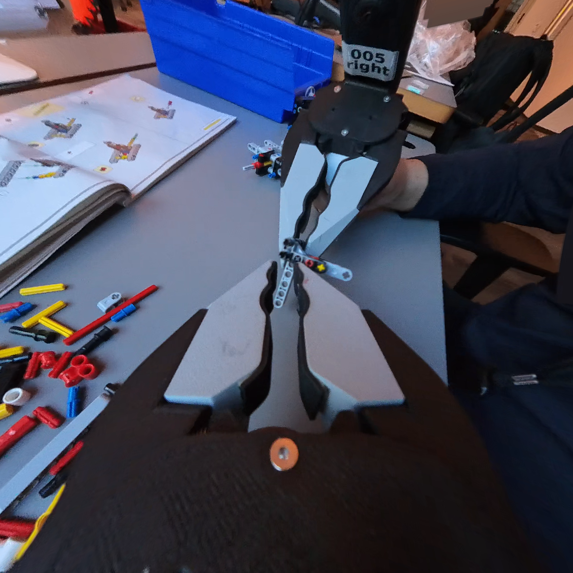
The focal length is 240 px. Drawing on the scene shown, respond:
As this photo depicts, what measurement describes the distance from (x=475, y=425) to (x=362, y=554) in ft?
0.936

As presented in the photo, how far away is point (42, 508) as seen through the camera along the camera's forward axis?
0.111 m

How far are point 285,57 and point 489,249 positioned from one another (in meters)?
0.430

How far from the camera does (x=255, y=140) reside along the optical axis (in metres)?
0.376

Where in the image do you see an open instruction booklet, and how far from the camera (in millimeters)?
(93, 149), 268 millimeters

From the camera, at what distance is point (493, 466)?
8.67 inches

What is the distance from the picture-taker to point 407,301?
0.791ft

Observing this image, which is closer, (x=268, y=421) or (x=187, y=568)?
(x=187, y=568)

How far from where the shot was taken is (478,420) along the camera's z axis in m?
0.240

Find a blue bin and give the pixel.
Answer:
(235, 55)

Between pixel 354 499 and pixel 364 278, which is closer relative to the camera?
pixel 354 499

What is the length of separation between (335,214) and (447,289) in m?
0.354

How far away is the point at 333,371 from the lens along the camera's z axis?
7.1 centimetres

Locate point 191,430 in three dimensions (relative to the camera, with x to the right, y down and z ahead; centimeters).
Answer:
(-2.3, 3.4, 5.7)

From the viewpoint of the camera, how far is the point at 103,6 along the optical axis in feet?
5.109

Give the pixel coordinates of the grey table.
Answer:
(192, 223)

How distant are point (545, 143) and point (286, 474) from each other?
454 millimetres

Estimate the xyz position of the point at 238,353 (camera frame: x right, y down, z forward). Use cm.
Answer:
(-1.5, 2.1, 7.7)

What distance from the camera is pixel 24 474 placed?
0.111 metres

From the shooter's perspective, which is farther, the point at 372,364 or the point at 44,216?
the point at 44,216
